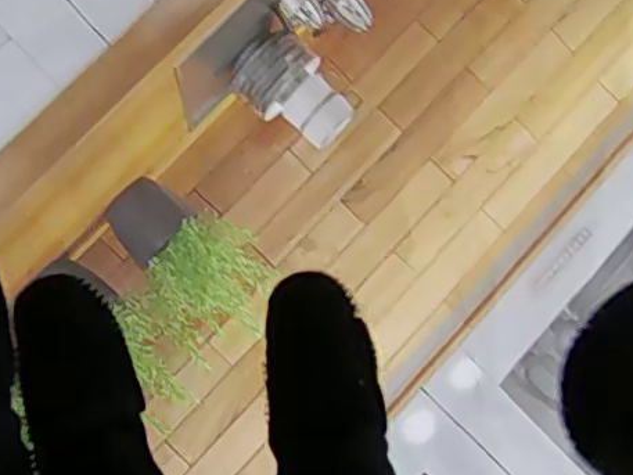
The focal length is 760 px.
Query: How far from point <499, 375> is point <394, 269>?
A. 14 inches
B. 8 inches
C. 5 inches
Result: C
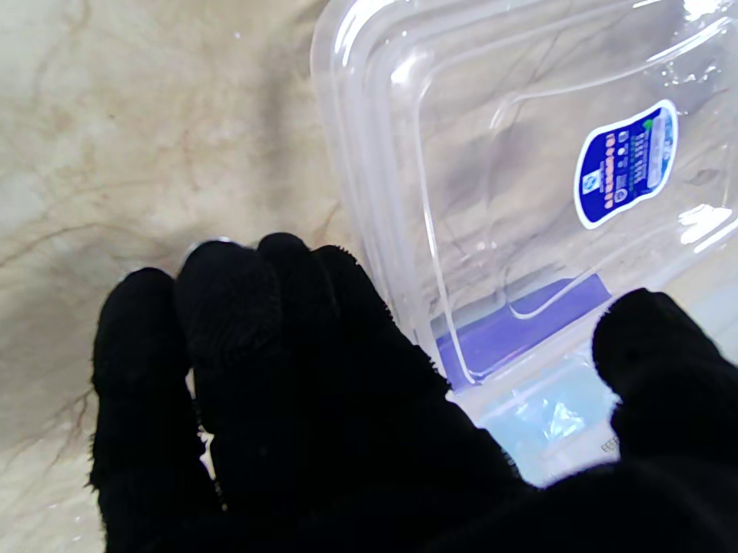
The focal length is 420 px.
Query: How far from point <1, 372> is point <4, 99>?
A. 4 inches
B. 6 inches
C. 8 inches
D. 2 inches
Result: A
